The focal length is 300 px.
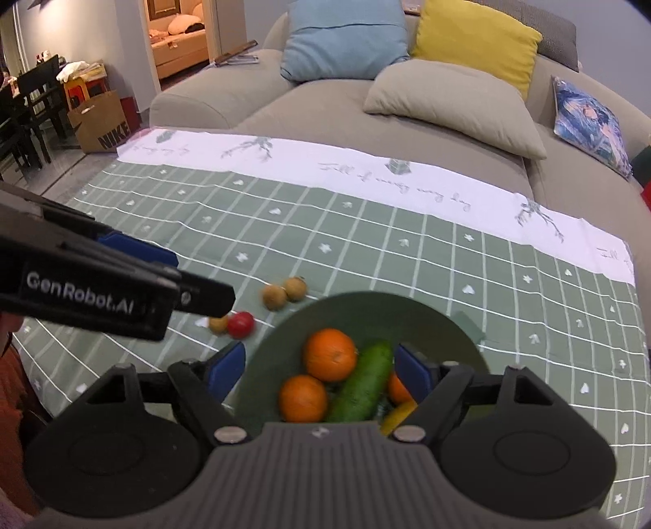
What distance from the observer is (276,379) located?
0.785ft

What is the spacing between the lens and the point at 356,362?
245mm

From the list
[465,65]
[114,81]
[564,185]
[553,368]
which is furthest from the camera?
[114,81]

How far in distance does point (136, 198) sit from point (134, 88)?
1904mm

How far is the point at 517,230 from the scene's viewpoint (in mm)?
415

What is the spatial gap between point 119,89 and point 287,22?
60.09 inches

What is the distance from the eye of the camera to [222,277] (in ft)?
1.167

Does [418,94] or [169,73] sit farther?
[169,73]

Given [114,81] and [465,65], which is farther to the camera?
[114,81]

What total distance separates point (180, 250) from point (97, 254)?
34.0 centimetres

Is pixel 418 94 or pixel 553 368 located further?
pixel 418 94

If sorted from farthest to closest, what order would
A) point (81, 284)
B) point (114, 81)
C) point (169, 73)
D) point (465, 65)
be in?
point (169, 73)
point (114, 81)
point (465, 65)
point (81, 284)

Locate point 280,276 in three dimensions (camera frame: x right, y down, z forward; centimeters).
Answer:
(-4.9, 0.2, 35.7)

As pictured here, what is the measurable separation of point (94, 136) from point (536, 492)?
2.161 m

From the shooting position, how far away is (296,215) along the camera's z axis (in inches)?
16.78

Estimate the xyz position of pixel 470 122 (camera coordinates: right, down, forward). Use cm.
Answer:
(32.3, -33.1, 54.6)

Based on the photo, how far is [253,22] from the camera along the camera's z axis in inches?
43.47

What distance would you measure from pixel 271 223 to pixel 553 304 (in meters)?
0.409

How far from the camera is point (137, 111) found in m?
1.696

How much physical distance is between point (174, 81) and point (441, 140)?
3.118 meters

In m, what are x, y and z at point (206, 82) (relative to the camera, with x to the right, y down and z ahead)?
(-0.331, -0.553, 0.705)

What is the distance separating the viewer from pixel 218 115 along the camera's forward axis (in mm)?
667

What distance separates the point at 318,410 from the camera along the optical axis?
230 mm
